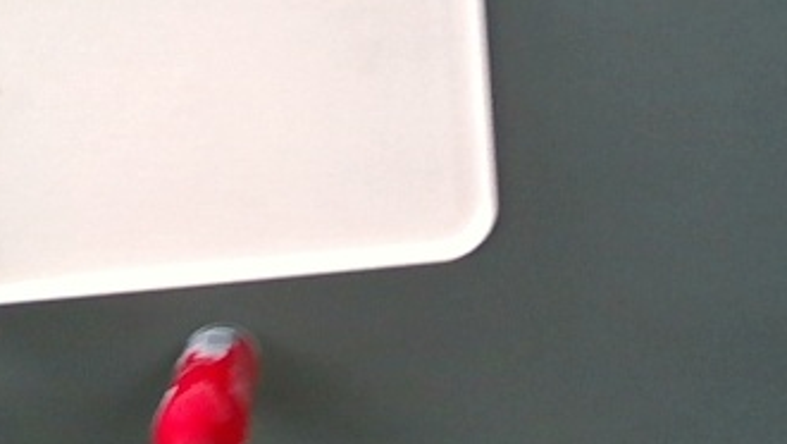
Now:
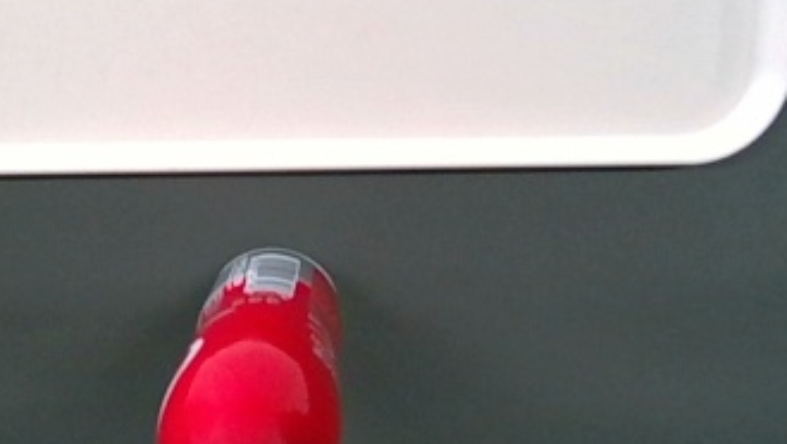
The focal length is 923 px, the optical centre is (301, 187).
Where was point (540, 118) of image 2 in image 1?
[357, 241]
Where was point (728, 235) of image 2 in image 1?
[475, 297]
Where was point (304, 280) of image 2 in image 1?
[232, 345]
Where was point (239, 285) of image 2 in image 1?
[195, 352]
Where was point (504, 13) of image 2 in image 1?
[330, 185]
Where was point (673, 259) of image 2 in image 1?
[445, 313]
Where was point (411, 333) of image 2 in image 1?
[298, 367]
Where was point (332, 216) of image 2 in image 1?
[245, 304]
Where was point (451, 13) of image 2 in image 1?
[300, 188]
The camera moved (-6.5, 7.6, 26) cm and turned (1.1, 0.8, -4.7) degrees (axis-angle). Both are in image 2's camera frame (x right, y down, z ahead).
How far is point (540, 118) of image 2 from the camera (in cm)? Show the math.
In image 1: (357, 241)
Lens distortion: small
Without the rotation = (357, 241) rotated by (-1.1, -0.8, 4.7) degrees = (339, 263)
Shift in x = 339 - 540 = -201 px
Pixels from centre = 339 - 301 = 38 px
Depth = (focal length · move right - pixels from centre · move ahead) / shift = (923 · (-6.5) - 38 · 26) / (-201) = (-5999.5 - 988) / (-201) = -6987.5 / (-201) = 34.8 cm
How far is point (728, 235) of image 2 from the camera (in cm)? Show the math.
In image 1: (475, 297)
Lens distortion: small
Without the rotation = (475, 297) rotated by (-1.1, -0.8, 4.7) degrees = (452, 328)
Shift in x = 452 - 728 = -276 px
Pixels from centre = 452 - 301 = 151 px
Depth = (focal length · move right - pixels from centre · move ahead) / shift = (923 · (-6.5) - 151 · 26) / (-276) = (-5999.5 - 3926) / (-276) = -9925.5 / (-276) = 36.0 cm
